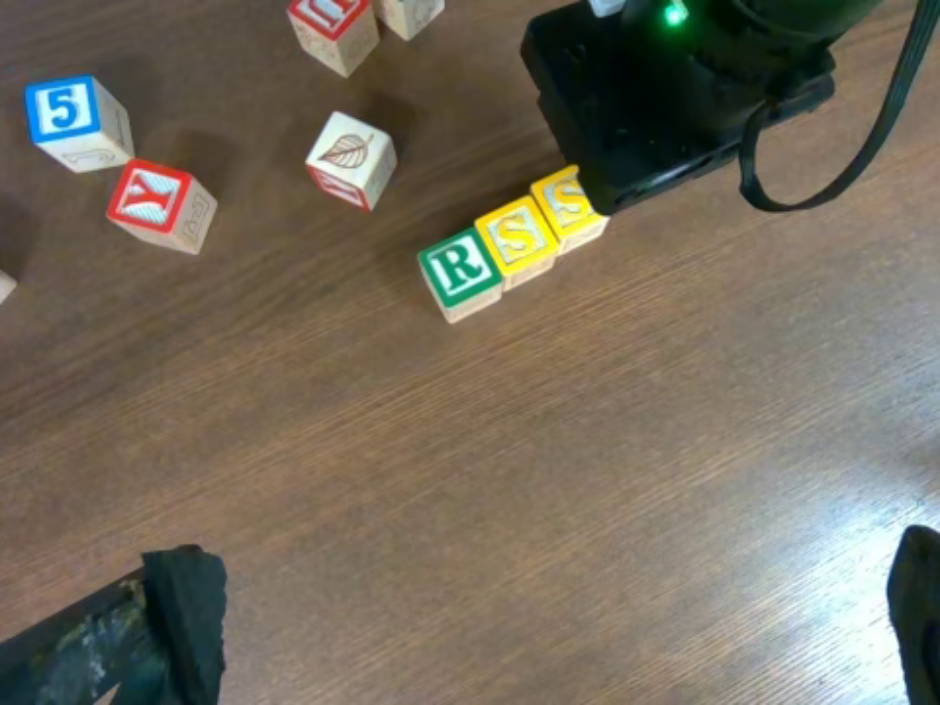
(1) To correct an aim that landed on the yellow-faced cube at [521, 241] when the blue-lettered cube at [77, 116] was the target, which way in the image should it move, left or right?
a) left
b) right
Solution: a)
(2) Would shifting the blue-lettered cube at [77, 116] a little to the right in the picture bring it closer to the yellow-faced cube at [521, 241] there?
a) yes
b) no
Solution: a)
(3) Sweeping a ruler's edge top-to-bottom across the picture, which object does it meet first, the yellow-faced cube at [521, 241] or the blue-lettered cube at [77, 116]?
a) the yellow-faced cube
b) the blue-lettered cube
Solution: b)
